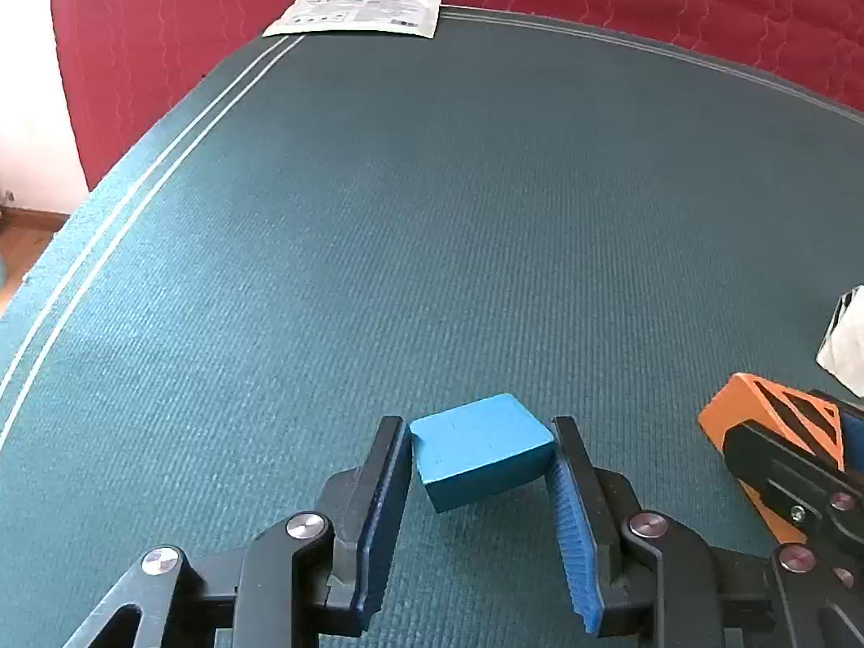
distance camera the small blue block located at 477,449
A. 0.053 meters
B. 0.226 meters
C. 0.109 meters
C.
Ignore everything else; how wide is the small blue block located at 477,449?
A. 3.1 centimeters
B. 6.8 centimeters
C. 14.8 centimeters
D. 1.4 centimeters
A.
